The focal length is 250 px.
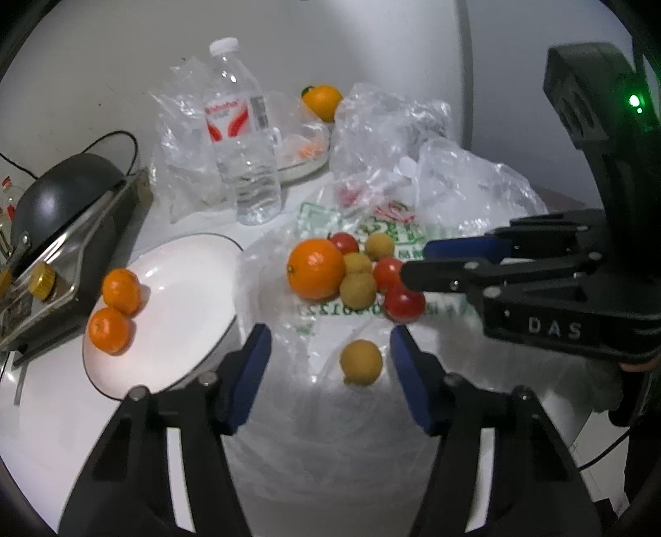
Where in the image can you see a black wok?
(62, 198)

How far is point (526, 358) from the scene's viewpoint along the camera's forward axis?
0.407 feet

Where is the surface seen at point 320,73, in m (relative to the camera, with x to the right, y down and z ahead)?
(-0.019, -0.470, 0.484)

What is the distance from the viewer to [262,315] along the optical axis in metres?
0.140

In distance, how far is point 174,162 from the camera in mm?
269

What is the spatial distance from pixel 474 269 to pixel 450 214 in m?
0.175

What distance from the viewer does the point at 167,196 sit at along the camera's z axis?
31.1 centimetres

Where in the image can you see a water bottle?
(244, 136)

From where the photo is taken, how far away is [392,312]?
15.7cm

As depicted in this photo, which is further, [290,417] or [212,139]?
[212,139]

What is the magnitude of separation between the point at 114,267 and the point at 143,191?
28.3 cm

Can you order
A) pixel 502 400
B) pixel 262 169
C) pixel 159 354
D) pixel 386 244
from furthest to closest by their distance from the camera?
pixel 262 169, pixel 386 244, pixel 159 354, pixel 502 400

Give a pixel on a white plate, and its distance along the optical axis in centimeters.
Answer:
(186, 289), 20.7 centimeters

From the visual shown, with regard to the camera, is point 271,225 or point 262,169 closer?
point 262,169

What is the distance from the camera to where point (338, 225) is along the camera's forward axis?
24.2cm

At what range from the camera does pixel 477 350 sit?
139 mm

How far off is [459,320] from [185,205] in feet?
1.272

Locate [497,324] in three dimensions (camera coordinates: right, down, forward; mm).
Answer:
(55, 19, 68)

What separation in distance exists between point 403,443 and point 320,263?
0.404 ft

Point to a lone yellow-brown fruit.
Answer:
(360, 362)

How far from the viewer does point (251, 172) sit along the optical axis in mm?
252
